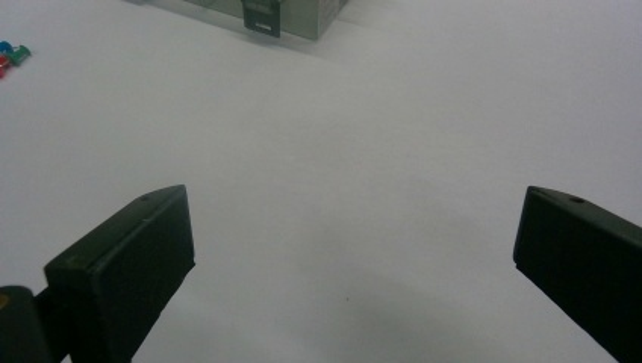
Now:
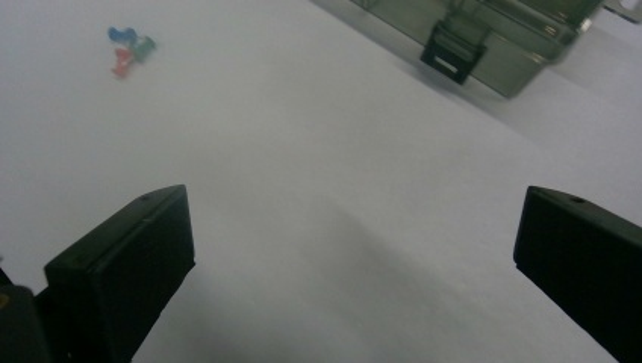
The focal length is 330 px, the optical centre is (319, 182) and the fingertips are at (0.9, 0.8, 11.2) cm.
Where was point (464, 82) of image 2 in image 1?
[279, 36]
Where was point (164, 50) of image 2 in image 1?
[40, 56]
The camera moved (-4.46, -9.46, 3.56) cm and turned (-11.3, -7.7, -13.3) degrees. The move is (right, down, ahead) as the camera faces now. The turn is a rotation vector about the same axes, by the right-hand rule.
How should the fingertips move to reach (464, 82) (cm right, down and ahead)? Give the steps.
Match in image 1: (279, 36)
Lens distortion: small
With the camera's turn undone = (279, 36) rotated by (11.3, 7.7, 13.3) degrees = (368, -51)
Parallax in y = -51 - 82 = -133 px
Pixels from centre = -51 - 182 = -233 px
Depth = (focal length * move down - pixels from centre * move ahead) / parallax = (330 * (-9.46) - (-233) * 3.56) / (-133) = (-3121.8 - (-829.48)) / (-133) = -2292.32 / (-133) = 17.2 cm
Right of the camera = (x - centre x) * depth / focal length = (464 - 319) * 17.2 / 330 = 7.6 cm
Down from the camera = (y - centre y) * depth / focal length = (82 - 182) * 17.2 / 330 = -5.2 cm
From the fingertips = (right, down, depth) - fingertips = (7.6, -5.2, 17.2) - (0.9, 0.8, 11.2) = (6.7, -6.0, 6.0) cm
Would closing now pinch that exact spot? no
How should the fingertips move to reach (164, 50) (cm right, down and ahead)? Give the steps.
Match in image 1: (40, 56)
Lens distortion: small
With the camera's turn undone = (40, 56) rotated by (11.3, 7.7, 13.3) degrees = (125, -68)
Parallax in y = -68 - 50 = -118 px
Pixels from centre = -68 - 182 = -250 px
Depth = (focal length * move down - pixels from centre * move ahead) / parallax = (330 * (-9.46) - (-250) * 3.56) / (-118) = (-3121.8 - (-890)) / (-118) = -2231.8 / (-118) = 18.9 cm
Right of the camera = (x - centre x) * depth / focal length = (164 - 319) * 18.9 / 330 = -8.9 cm
Down from the camera = (y - centre y) * depth / focal length = (50 - 182) * 18.9 / 330 = -7.6 cm
From the fingertips = (right, down, depth) - fingertips = (-8.9, -7.6, 18.9) - (0.9, 0.8, 11.2) = (-9.8, -8.4, 7.7) cm
Would closing now pinch that exact spot? no
